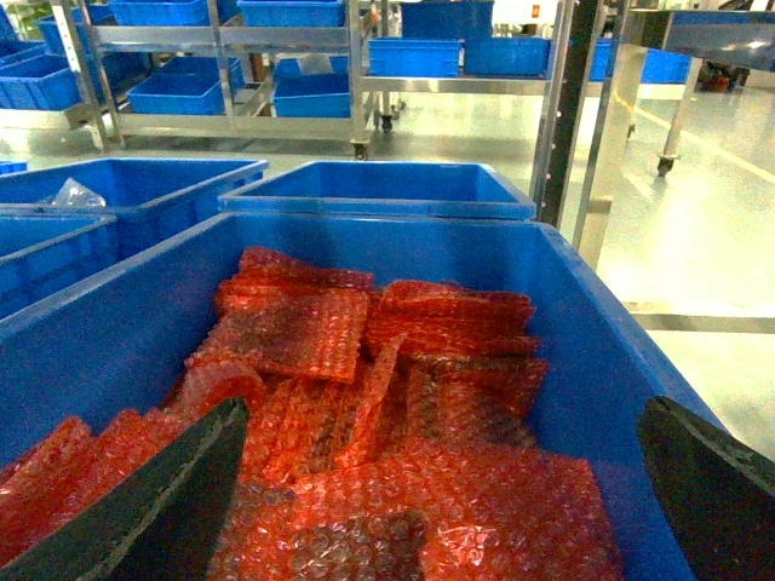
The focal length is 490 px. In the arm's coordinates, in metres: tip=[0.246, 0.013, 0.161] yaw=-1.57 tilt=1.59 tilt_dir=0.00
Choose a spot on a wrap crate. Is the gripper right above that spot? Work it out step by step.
Wrap crate: at (365, 413)
Spot straight below the gripper: below the image
Error right in the image ~ -0.030 m
Error up in the image ~ 0.163 m
Image right, in the arm's axes = (cos(yaw), sin(yaw)) = (cos(-1.57), sin(-1.57)) = (0.001, -1.000)
Image up, in the arm's axes = (-sin(yaw), cos(yaw)) = (1.000, 0.001)
Move = error right * image right + error up * image up = -0.030 * (0.001, -1.000) + 0.163 * (1.000, 0.001) = (0.163, 0.030) m
Goal = tip + move = (0.246, 0.013) + (0.163, 0.030) = (0.409, 0.043) m
Distance to move = sqrt(0.163**2 + 0.030**2) = 0.166 m
Lined up (within 0.02 m)? 0.166 >= 0.02, so no
